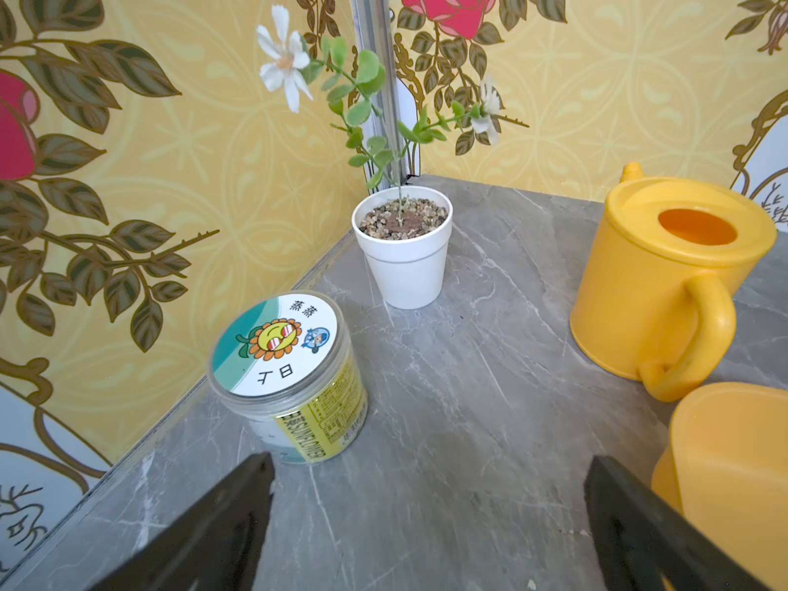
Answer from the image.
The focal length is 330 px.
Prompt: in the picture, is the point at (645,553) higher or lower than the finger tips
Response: In the picture, the point at (645,553) appears lower than the finger tips.

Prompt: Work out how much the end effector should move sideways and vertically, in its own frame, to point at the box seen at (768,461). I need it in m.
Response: In the tool frame, pointing the fingers straight at the box seen at (768,461) calls for a shift of 0.207 m to the right and 0.089 m down.

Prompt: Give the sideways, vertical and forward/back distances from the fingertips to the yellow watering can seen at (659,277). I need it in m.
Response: Approximately 0.141 m to the right, 0.004 m up and 0.117 m forward.

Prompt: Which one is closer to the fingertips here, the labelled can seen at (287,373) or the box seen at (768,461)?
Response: The labelled can is nearest.

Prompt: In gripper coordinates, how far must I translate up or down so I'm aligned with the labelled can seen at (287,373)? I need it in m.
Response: The up/down offset of the labelled can seen at (287,373) from the tool axis, in the tool frame, is 0.032 m down.

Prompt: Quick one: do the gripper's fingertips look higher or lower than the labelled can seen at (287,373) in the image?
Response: The gripper's fingertips are lower in the image.

